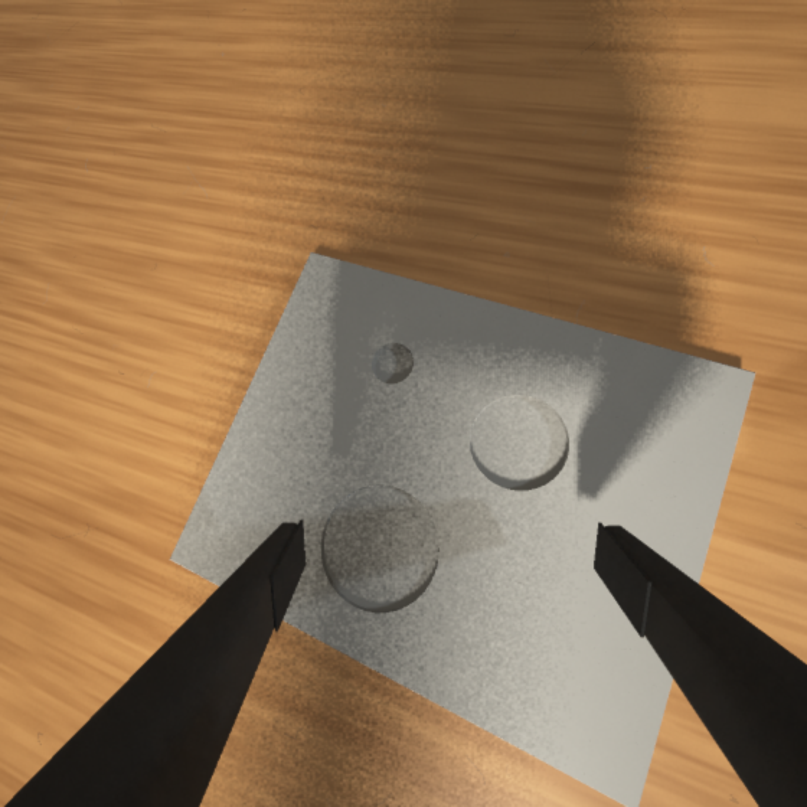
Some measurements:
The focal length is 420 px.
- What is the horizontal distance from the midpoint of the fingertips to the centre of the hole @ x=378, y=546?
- 2.8 centimetres
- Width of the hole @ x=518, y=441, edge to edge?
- 3.5 centimetres
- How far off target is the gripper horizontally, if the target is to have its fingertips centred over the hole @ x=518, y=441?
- 4.1 centimetres
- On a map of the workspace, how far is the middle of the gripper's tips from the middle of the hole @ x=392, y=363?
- 7.0 centimetres
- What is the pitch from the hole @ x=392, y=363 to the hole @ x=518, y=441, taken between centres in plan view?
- 5.7 centimetres
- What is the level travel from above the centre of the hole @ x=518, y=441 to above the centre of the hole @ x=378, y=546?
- 6.4 centimetres
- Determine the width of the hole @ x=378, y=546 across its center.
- 4.4 centimetres
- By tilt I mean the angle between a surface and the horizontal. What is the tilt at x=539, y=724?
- 0 degrees
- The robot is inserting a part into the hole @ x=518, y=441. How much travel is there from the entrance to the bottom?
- 0.4 centimetres
